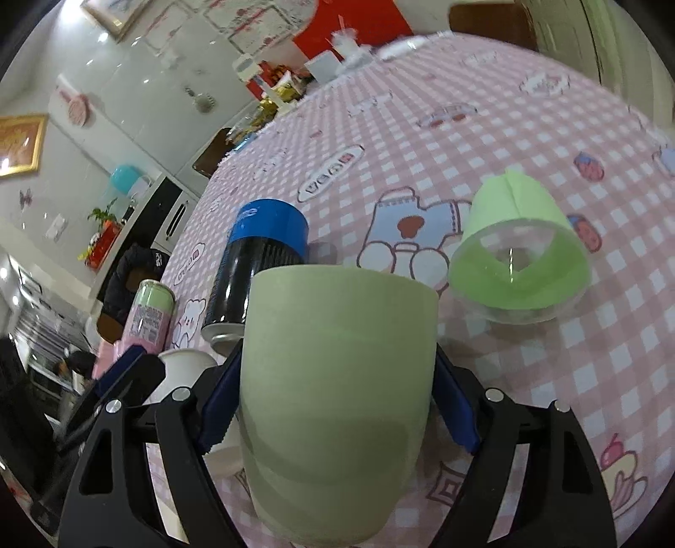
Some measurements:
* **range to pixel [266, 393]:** 7.5 cm
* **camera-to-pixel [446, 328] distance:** 12.9 cm
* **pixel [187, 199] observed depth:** 138.4 cm
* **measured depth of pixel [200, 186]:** 140.3 cm
